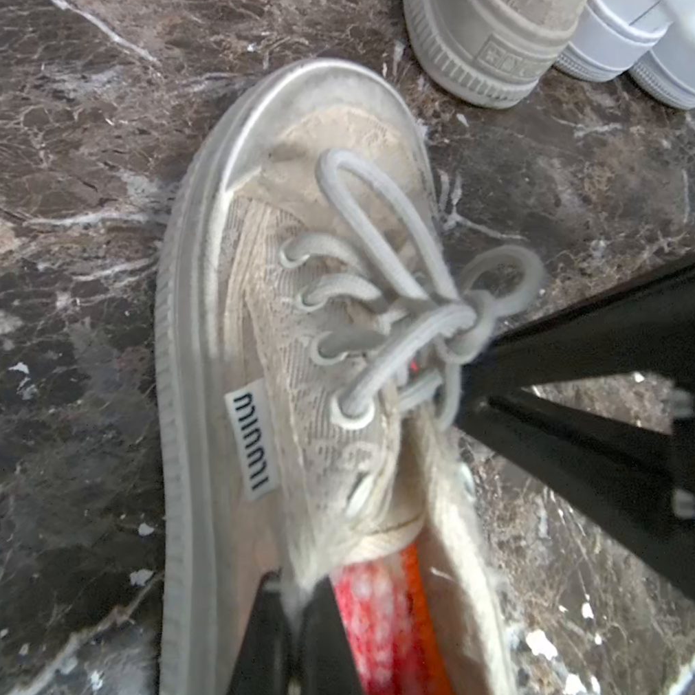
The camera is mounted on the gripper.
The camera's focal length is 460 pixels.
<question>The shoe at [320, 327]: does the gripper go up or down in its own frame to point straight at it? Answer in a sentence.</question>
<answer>For pointing at the shoe at [320, 327], the required vertical shift in the gripper frame is up.</answer>
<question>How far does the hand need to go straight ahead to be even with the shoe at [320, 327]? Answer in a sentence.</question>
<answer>Counting only the direction the gripper points, the shoe at [320, 327] is ahead of the jaw tips by 3.2 cm.</answer>
